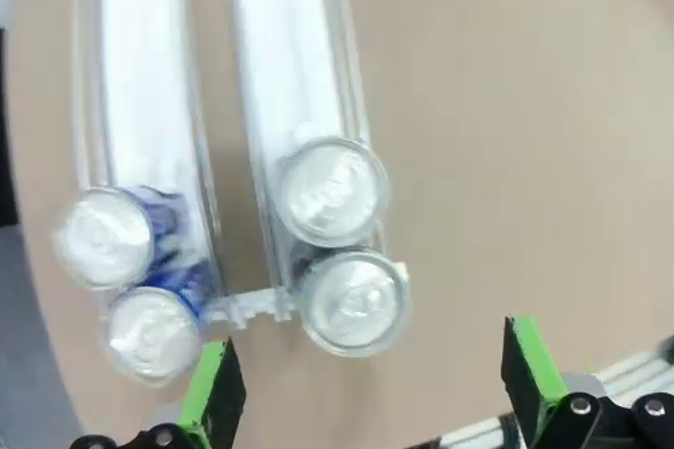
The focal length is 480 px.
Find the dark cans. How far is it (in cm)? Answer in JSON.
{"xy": [333, 192], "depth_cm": 22.7}
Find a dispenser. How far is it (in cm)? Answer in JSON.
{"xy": [141, 59], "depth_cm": 34.6}
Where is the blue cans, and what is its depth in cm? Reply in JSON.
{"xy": [109, 241], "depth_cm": 21.7}
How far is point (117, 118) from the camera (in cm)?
34.3
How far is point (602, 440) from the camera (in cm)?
8.6
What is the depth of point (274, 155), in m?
0.366
